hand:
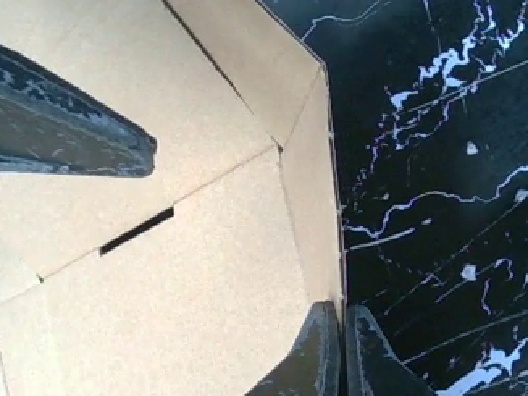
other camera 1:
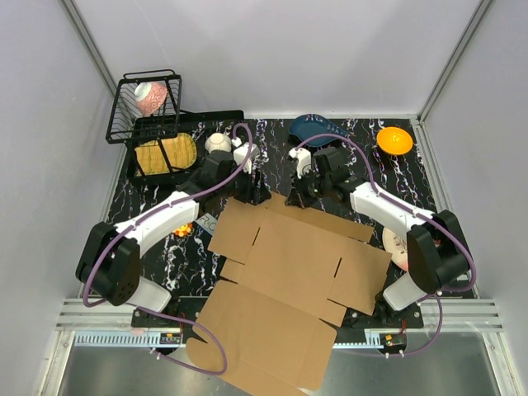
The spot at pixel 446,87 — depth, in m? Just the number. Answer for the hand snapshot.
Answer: 0.249
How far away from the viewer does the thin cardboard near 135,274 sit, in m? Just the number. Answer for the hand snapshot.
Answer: 0.300
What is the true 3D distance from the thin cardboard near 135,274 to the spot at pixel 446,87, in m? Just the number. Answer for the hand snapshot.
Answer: 0.162
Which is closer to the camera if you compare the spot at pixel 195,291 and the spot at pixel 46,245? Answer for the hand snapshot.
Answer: spot at pixel 195,291
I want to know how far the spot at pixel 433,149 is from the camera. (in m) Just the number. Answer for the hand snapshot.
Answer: 0.250
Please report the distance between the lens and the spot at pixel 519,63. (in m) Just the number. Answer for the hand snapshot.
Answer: 0.236
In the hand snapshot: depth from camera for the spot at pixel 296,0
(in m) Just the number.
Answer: 0.283
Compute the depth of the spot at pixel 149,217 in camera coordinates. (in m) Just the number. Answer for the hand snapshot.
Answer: 0.291
